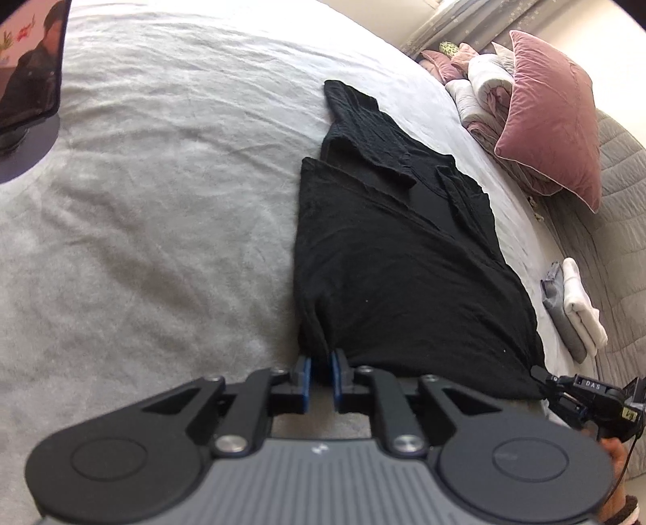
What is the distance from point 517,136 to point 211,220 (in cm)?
93.2

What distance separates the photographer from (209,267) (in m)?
0.153

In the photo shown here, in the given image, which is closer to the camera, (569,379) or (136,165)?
(136,165)

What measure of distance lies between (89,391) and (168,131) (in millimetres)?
176

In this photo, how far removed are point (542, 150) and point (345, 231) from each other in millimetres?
859

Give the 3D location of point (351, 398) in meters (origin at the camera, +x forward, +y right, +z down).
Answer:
(0.098, 0.011, 0.039)

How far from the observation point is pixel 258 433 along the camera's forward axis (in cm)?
6.6

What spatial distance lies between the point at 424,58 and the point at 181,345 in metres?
2.454

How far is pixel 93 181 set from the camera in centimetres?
13.2

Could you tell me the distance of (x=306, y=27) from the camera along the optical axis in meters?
0.501

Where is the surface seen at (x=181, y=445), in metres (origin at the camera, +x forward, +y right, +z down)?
(0.055, -0.031, 0.036)

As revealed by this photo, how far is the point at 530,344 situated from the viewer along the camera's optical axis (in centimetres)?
32.7

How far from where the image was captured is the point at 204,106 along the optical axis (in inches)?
8.15

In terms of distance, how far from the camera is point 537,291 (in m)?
0.495

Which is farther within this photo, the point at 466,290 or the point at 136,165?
the point at 466,290

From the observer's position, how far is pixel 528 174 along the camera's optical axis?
87.4 centimetres

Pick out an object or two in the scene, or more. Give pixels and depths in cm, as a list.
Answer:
- grey bed (162,202): 15.2 cm

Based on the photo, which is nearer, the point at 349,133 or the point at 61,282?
the point at 61,282
